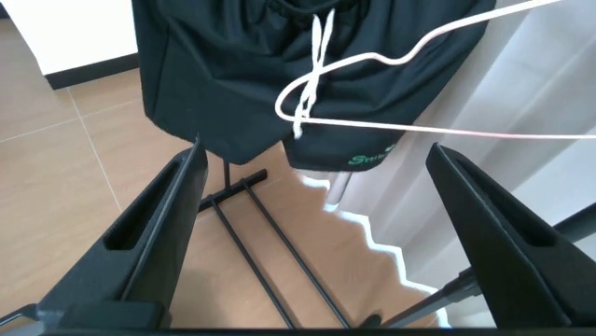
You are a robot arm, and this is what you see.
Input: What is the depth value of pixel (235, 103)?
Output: 496 millimeters
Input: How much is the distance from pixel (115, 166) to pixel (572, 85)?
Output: 1522 millimeters
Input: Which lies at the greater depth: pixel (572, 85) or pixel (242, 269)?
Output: Pixel (242, 269)
